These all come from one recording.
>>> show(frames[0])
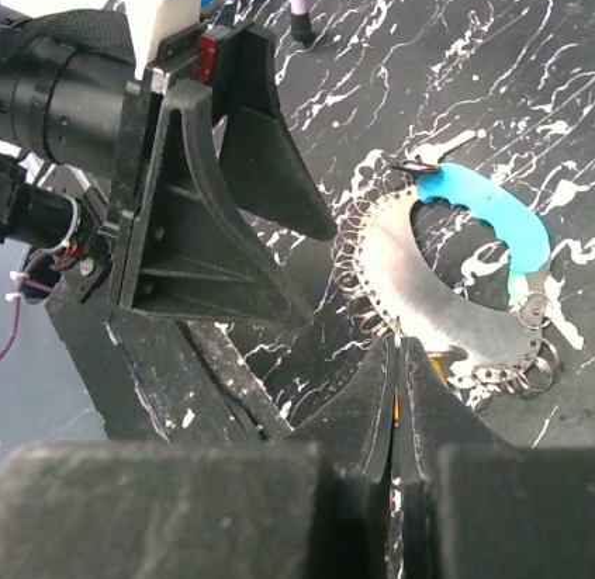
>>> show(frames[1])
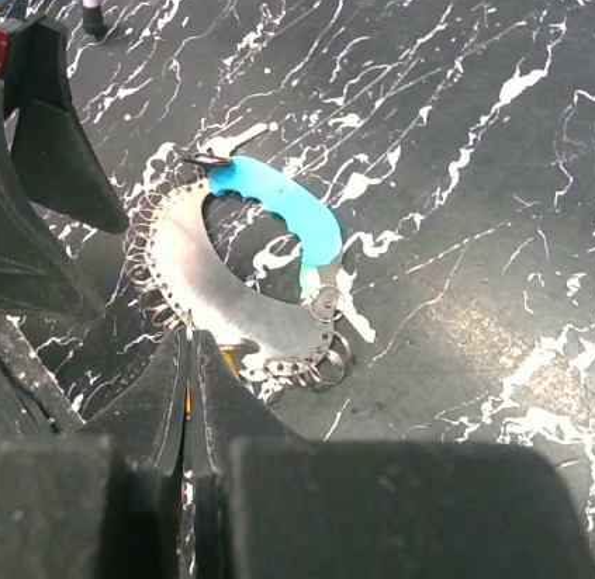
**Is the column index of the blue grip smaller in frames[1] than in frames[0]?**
Yes.

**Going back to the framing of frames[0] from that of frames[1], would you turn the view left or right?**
Left.

